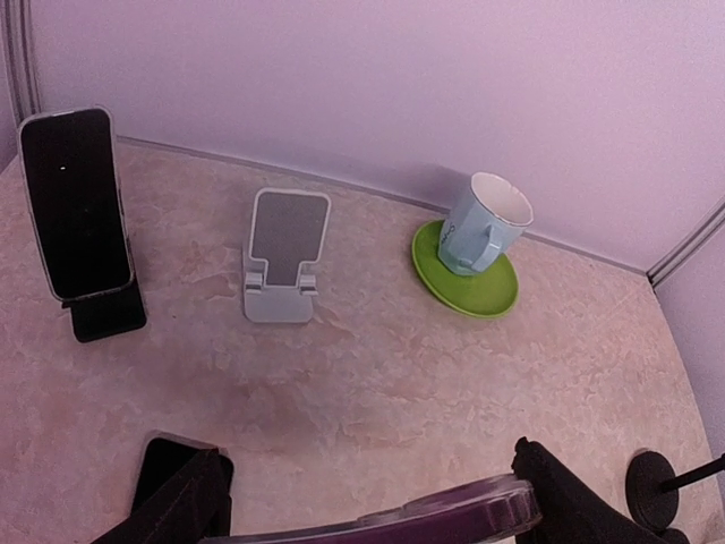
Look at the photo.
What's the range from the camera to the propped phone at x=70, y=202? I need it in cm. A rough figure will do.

24 cm

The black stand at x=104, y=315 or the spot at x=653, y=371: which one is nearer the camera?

the black stand at x=104, y=315

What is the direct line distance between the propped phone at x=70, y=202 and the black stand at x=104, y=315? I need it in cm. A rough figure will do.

11 cm

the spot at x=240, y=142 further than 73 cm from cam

no

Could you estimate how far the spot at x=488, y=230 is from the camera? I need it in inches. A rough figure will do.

16 in

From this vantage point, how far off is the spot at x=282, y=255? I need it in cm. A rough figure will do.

35 cm

